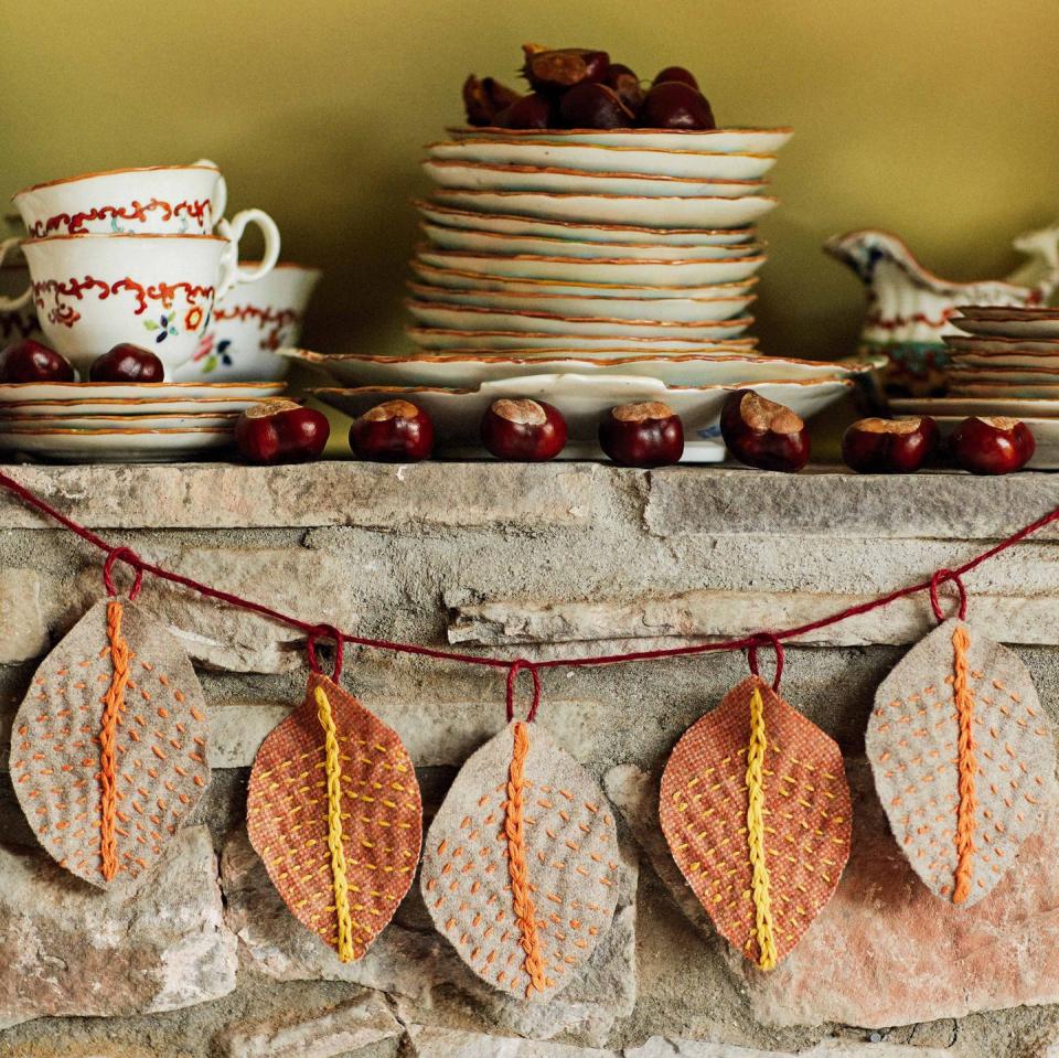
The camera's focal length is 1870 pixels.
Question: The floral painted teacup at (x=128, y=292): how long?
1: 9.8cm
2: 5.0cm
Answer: 1

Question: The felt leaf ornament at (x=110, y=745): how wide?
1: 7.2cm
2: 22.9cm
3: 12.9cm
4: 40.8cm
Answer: 1

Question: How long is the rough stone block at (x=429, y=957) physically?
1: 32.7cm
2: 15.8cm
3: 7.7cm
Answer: 2

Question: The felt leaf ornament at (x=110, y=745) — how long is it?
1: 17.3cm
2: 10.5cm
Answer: 2

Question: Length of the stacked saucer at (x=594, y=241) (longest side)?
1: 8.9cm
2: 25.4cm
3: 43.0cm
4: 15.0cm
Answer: 4

